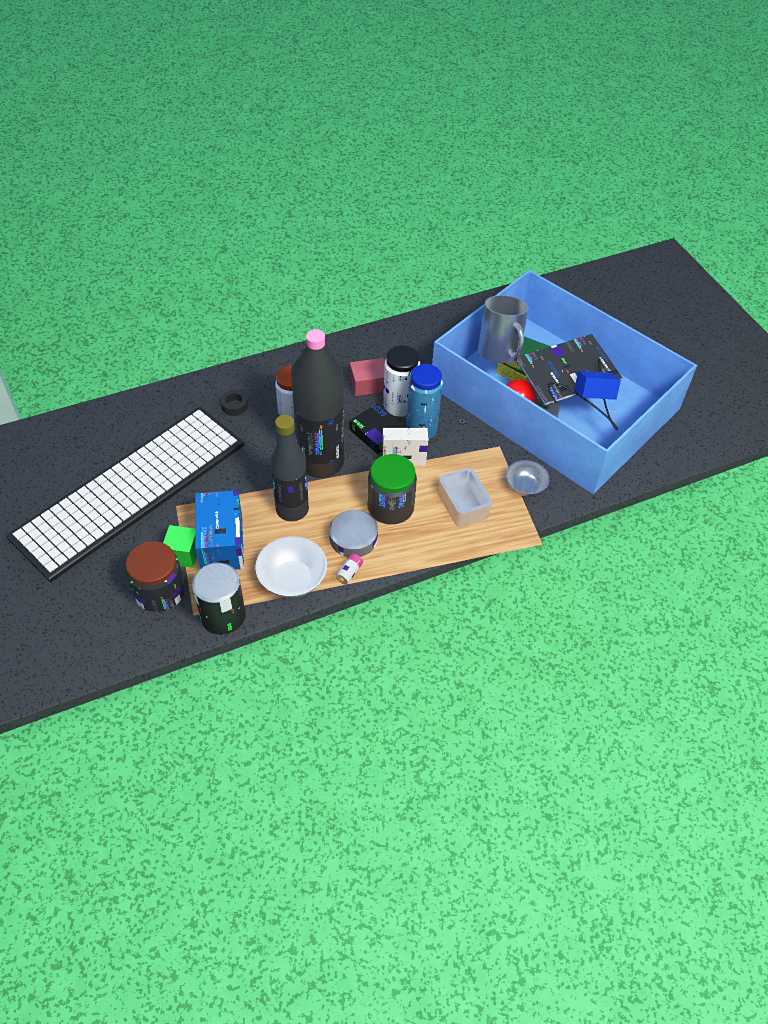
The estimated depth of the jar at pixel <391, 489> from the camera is 1.59 m.
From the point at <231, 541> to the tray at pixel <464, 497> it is 0.44 m.
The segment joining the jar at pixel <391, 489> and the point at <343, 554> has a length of 0.14 m.
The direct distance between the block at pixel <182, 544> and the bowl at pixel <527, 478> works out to 0.64 m.
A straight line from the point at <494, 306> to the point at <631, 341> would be 0.28 m long.
